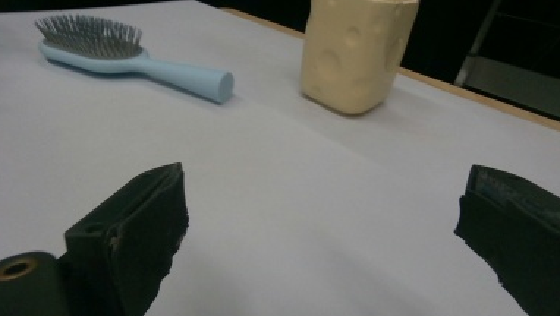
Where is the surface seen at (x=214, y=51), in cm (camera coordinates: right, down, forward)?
(-8.8, -14.5, 43.8)

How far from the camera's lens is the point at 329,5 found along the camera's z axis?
281 mm

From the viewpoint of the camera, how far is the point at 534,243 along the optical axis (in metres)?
0.06

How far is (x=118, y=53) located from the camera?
1.105 ft

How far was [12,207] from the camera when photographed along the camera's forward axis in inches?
7.47

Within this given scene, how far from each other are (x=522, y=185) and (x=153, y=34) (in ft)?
1.63

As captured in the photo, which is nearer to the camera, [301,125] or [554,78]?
[301,125]

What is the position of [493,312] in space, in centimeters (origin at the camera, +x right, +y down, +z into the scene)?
(11.3, 8.2, 16.3)

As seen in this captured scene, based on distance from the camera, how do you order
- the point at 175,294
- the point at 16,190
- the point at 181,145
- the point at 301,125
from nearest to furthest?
the point at 175,294 → the point at 16,190 → the point at 181,145 → the point at 301,125

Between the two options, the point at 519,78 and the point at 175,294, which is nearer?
the point at 175,294

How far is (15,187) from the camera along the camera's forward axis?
7.94 inches

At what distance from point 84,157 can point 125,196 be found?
0.19 metres

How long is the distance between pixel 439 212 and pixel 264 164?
5.19 inches

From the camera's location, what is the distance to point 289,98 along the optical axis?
1.131 feet

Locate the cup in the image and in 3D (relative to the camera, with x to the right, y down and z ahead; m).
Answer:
[356, 49], at (0.069, -0.097, 0.282)

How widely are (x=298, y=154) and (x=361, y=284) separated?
0.12m

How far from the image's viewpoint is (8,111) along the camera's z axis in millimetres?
268

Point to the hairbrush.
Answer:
(126, 54)

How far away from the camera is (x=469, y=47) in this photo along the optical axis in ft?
4.95
